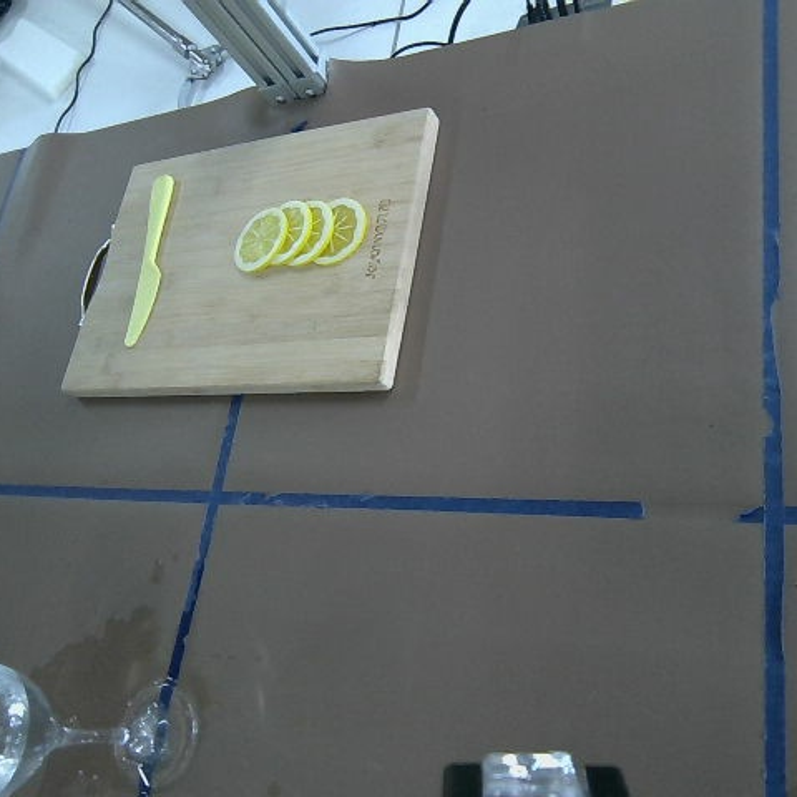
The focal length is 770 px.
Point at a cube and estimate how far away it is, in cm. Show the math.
Location: (527, 767)
Edges: (482, 773), (581, 773)
Size in pixels = 581 - 482 = 99 px
True size ≈ 1.9 cm
Depth = focal length · true size / size in pixels = 770 · 1.9 / 99 = 14.8 cm
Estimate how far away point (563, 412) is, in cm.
49.4
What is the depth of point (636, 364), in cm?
48.5
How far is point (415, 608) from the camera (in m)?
0.48
